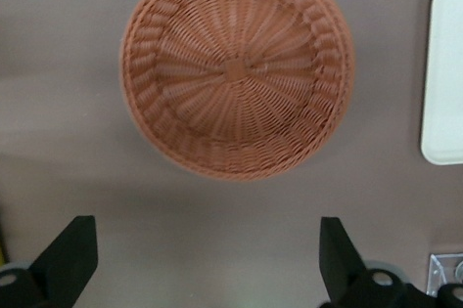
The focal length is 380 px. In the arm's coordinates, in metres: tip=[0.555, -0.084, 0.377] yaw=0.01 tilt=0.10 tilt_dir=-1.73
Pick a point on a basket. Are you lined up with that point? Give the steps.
Basket: pixel (238, 52)
Where the gripper would land: (233, 69)
Gap right in the image ≈ 0.007 m
Gap up in the image ≈ 0.024 m
Image right, in the arm's axes = (cos(yaw), sin(yaw)) = (cos(0.01), sin(0.01)) = (1.000, 0.010)
Image up, in the arm's axes = (-sin(yaw), cos(yaw)) = (-0.010, 1.000)
Move = gap right × image right + gap up × image up = 0.007 × (1.000, 0.010) + 0.024 × (-0.010, 1.000) = (0.007, 0.024) m
New position = tip + move = (0.555, -0.084) + (0.007, 0.024) = (0.562, -0.060) m
Length of the move = √(0.007² + 0.024²) = 0.025 m
Lined up (within 0.02 m)? 0.025 ≥ 0.02, so no
